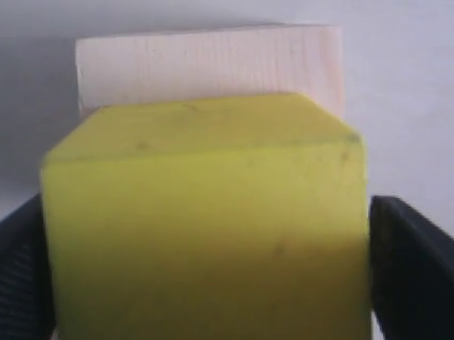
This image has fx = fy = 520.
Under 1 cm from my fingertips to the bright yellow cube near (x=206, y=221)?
no

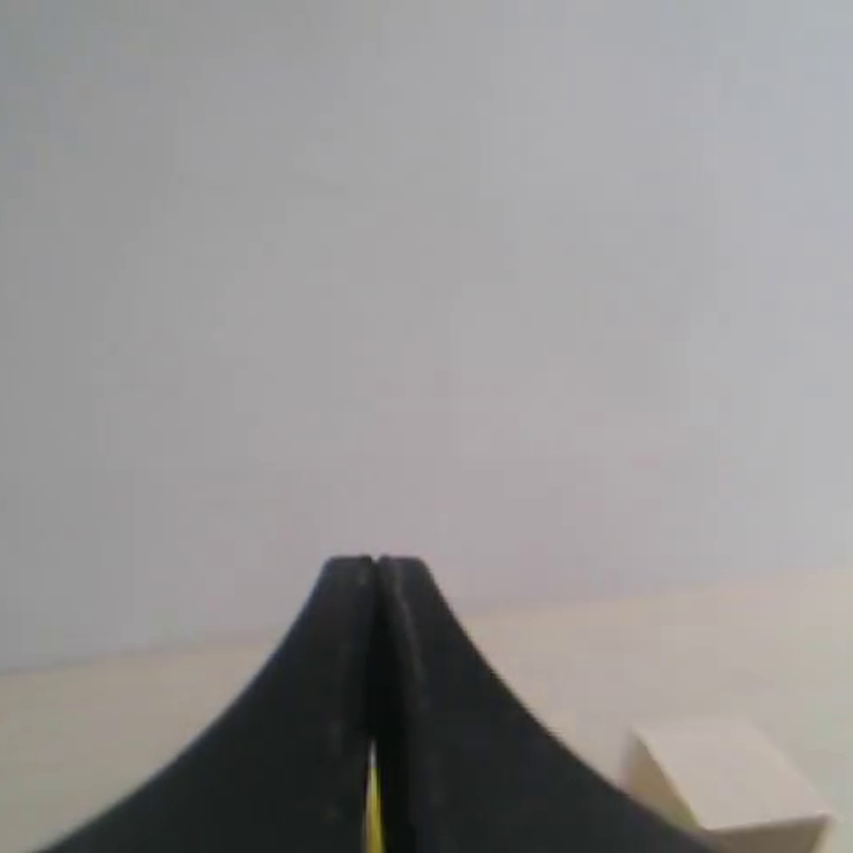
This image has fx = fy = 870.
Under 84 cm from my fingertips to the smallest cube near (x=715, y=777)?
yes

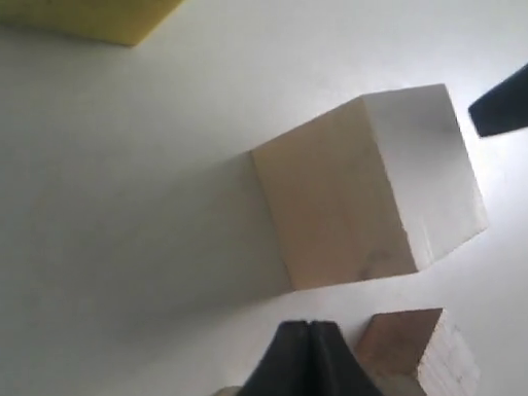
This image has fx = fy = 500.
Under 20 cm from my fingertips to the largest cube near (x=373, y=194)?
yes

